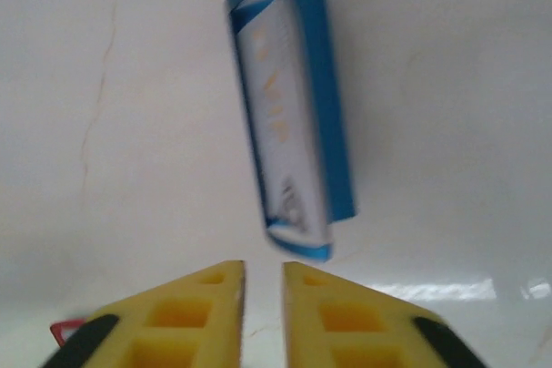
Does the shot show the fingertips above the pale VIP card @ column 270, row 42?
No.
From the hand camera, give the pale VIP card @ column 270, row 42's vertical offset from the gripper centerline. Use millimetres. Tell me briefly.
I'd say 48 mm up.
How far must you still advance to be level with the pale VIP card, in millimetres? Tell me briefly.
The pale VIP card is 70 mm ahead.
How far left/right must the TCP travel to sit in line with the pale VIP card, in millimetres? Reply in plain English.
2 mm to the right to line up with the pale VIP card.
